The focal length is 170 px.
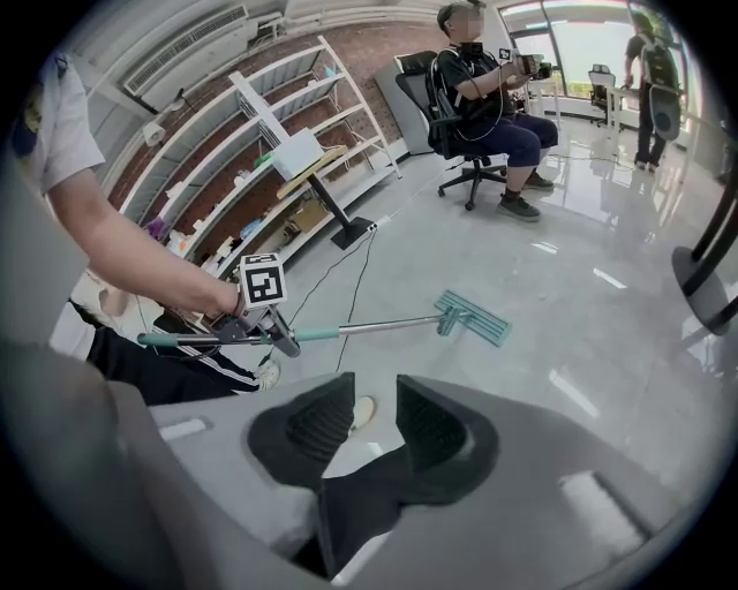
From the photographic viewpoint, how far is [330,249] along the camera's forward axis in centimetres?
152.8

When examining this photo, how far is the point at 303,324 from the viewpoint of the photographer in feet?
3.747

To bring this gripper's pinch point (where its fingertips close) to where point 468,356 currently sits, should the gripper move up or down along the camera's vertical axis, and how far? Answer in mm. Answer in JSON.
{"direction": "down", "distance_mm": 184}

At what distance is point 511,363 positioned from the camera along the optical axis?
19.96 inches

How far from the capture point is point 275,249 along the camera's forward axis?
1808mm

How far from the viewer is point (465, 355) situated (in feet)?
2.000

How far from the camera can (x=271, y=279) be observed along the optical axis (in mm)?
252

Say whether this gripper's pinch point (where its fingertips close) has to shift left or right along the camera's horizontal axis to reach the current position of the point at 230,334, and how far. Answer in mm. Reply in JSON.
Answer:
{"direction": "left", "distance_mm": 238}

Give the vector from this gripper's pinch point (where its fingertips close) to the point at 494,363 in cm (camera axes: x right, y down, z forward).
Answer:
(45.1, 19.8, 43.3)

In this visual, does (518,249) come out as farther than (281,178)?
No

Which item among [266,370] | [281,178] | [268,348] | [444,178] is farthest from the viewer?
[281,178]

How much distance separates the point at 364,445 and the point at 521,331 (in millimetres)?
769

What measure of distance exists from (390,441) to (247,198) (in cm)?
236.8

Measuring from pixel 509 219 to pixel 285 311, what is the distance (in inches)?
67.29

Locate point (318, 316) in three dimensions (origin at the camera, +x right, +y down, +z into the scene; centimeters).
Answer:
(-35.8, 14.0, 111.6)

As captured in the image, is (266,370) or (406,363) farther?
(266,370)

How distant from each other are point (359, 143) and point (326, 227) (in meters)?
0.998

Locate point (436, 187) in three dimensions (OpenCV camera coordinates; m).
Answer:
(0.563, -0.961, 1.352)

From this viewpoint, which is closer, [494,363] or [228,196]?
[494,363]

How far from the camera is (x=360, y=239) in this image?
139.3 cm

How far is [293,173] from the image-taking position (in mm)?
862

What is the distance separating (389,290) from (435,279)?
257mm

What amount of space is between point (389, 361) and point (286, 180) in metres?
1.400

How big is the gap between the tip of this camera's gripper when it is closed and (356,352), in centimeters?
78.6

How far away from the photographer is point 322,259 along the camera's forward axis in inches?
58.64

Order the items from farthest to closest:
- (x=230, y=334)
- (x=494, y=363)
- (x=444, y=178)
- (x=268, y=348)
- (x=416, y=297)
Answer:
(x=444, y=178), (x=268, y=348), (x=416, y=297), (x=494, y=363), (x=230, y=334)

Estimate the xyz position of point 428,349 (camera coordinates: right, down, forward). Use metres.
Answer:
(0.233, 0.230, 0.695)
